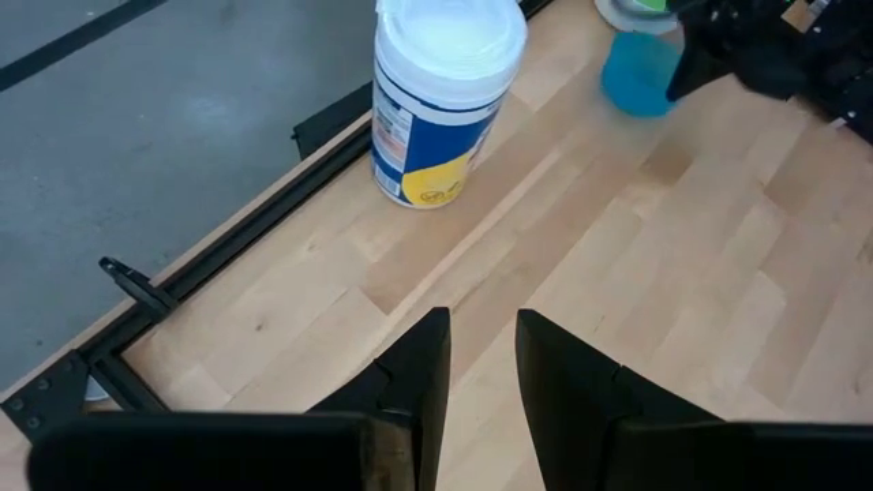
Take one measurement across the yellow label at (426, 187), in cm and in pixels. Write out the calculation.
True size ~ 6.4 cm
Edges: (406, 195), (465, 175)
Apparent size = sqrt((465 - 406)**2 + (195 - 175)**2) = 62 px
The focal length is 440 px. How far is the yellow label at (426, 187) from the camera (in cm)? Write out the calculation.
Depth = focal length * true size / apparent size = 440 * 6.4 / 62 = 45.4 cm
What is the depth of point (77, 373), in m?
0.360
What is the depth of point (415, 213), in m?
0.482
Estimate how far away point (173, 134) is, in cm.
138.8
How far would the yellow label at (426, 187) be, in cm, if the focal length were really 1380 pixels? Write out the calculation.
Depth = focal length * true size / apparent size = 1380 * 6.4 / 62 = 142.5 cm
